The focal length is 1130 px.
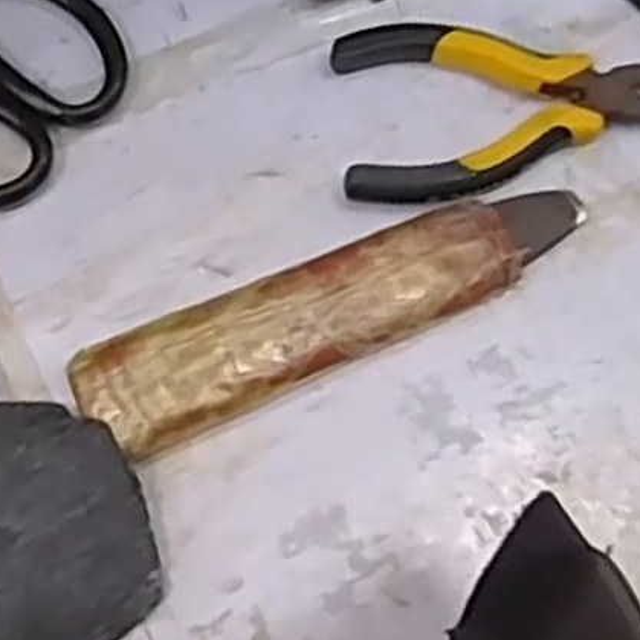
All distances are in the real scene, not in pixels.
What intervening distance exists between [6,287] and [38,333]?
2.1cm

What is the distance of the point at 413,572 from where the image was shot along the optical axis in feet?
1.26

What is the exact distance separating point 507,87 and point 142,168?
0.474ft

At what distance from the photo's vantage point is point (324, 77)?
0.43 m

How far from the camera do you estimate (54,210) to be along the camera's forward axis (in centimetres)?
41.1

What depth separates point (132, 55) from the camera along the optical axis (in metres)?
0.43

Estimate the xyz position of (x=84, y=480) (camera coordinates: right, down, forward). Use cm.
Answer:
(-7.7, 5.2, 37.2)

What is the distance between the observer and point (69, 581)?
0.36 m

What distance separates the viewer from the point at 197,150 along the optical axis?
0.42 metres

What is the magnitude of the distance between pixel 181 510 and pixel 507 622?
15.5 centimetres

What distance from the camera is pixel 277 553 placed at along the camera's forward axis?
1.249 feet

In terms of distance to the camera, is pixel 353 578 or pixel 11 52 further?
pixel 11 52

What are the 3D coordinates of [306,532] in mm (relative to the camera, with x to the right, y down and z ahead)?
(-5, 69, 383)

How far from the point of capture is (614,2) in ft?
1.50

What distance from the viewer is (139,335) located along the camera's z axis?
383 millimetres

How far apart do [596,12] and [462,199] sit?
107mm

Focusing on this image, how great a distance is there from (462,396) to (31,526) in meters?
0.15

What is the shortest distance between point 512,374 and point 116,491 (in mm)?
143

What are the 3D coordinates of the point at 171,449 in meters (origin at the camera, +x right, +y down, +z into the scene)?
(-0.051, 0.044, 0.388)

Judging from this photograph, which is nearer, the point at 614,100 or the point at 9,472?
the point at 9,472
